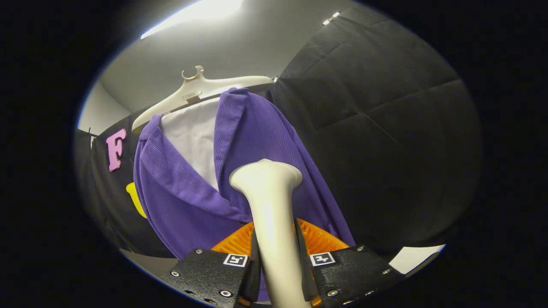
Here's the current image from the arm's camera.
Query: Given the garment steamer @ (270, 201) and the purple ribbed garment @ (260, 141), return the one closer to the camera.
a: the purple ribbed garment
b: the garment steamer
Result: b
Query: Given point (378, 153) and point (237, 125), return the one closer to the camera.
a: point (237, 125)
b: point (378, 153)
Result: a
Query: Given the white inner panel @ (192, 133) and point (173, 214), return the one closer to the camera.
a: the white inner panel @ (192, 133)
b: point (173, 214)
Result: b
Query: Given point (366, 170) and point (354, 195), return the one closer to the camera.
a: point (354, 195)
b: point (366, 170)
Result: b
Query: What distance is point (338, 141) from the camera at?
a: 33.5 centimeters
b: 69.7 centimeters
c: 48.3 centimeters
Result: b
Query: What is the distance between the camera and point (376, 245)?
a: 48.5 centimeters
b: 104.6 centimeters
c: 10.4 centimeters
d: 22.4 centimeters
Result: a
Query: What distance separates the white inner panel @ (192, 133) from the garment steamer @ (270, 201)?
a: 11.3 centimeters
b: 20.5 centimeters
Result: b
